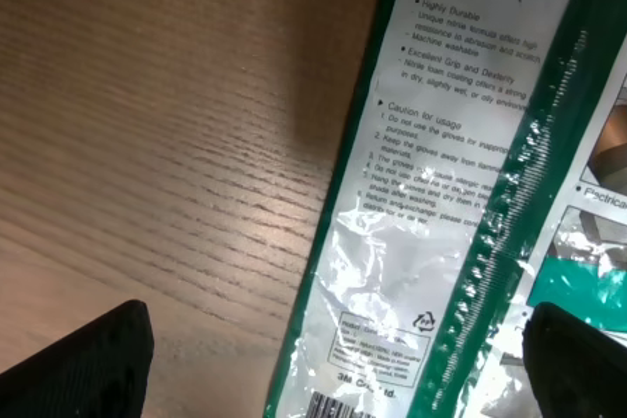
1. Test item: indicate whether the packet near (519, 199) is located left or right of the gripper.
right
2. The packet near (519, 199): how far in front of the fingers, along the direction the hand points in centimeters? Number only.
6.4
